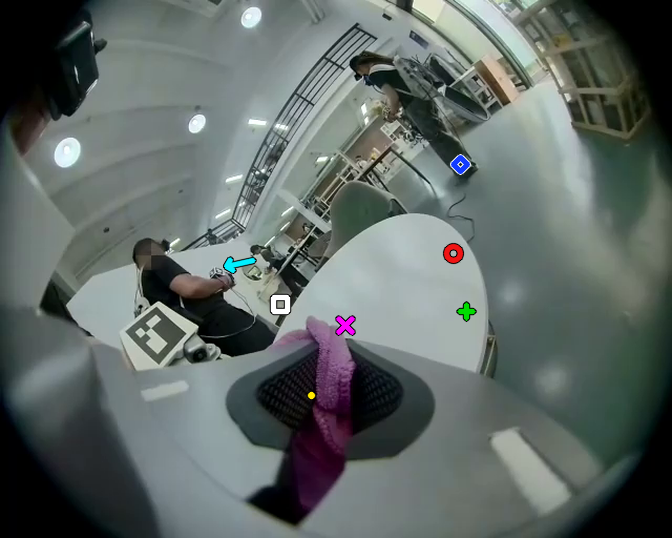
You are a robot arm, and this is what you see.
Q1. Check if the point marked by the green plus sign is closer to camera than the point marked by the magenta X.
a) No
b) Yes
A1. b

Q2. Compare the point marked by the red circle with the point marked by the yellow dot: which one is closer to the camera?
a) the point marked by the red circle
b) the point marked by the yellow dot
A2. b

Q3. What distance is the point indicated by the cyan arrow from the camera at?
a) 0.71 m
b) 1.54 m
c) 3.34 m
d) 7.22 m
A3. c

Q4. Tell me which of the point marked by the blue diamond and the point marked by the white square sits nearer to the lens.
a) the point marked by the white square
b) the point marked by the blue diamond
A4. b

